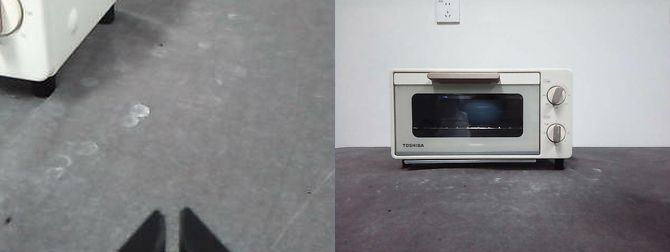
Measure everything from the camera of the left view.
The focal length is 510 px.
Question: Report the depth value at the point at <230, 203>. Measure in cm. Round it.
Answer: 30 centimetres

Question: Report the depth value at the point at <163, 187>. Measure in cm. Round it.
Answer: 31 centimetres

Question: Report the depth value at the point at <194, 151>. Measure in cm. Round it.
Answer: 34 centimetres

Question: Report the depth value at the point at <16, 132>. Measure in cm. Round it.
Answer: 35 centimetres

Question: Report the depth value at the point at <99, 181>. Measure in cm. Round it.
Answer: 31 centimetres

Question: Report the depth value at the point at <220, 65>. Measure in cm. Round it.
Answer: 44 centimetres

